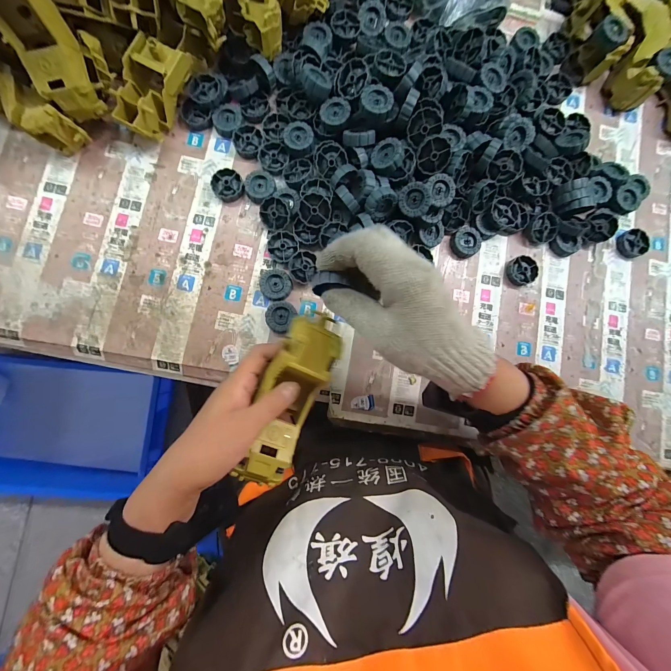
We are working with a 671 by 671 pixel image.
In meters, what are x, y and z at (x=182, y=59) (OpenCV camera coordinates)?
(-0.181, -0.326, 0.340)

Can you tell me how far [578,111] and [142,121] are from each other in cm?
59.6

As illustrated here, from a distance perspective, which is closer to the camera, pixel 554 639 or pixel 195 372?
pixel 554 639

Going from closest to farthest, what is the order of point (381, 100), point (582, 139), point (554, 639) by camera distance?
point (554, 639) → point (381, 100) → point (582, 139)

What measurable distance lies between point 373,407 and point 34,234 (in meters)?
0.48

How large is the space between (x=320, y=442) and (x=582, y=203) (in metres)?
0.46

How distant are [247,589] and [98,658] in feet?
0.35

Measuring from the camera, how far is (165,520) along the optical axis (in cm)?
22.8

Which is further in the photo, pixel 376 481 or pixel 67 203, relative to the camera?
pixel 67 203

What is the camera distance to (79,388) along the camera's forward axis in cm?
103.7

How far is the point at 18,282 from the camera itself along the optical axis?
35.3 centimetres

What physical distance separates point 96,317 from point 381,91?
435 millimetres

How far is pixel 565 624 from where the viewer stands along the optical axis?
0.17m

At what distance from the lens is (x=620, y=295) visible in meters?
0.40

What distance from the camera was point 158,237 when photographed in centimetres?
36.5

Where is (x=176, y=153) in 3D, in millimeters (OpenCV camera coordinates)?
(-209, -239, 379)

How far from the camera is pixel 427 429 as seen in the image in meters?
0.37

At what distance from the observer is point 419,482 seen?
0.29 m

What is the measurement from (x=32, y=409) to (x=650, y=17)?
5.734 feet

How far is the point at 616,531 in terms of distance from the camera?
0.725ft

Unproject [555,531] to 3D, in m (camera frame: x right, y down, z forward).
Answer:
(0.203, 0.181, 0.266)

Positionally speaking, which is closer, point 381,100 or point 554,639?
point 554,639

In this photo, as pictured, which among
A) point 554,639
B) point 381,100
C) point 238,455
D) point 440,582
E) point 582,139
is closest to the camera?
point 554,639
